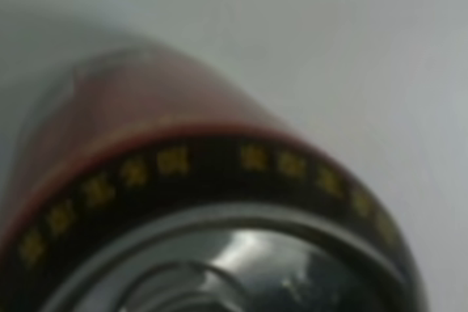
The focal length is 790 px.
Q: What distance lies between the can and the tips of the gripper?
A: 35 millimetres
